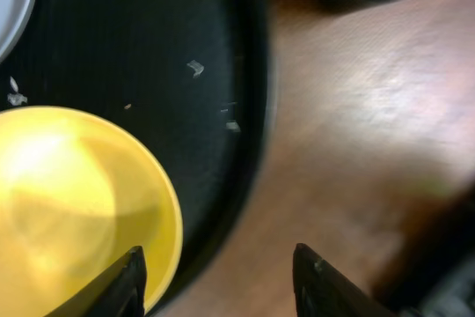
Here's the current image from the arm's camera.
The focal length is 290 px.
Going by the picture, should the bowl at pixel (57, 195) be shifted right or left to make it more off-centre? left
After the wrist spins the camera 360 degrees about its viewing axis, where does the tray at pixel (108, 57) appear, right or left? left
